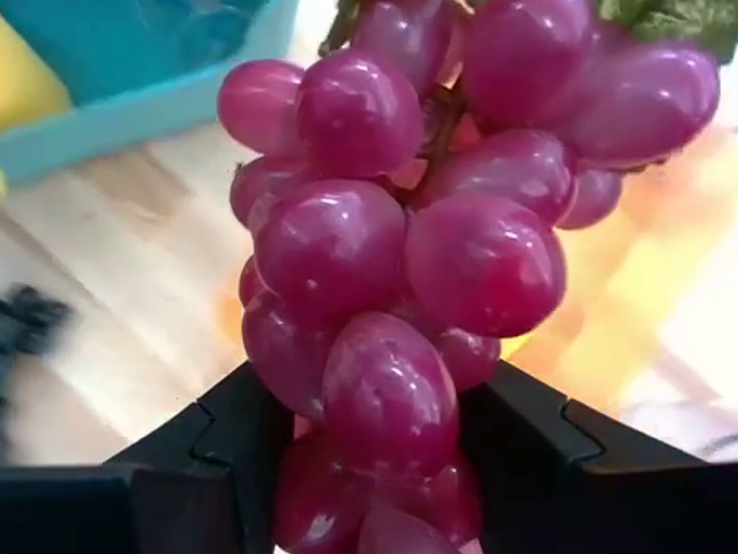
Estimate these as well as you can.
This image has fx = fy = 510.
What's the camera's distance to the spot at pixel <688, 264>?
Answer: I'd say 35.0 centimetres.
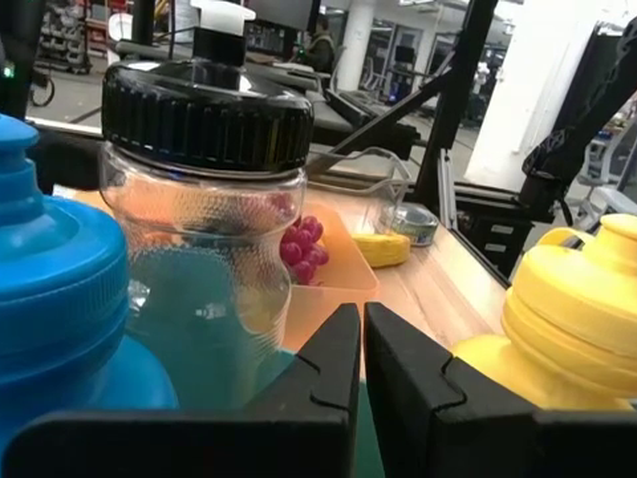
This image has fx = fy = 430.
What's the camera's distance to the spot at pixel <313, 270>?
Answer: I'd say 40.1 centimetres.
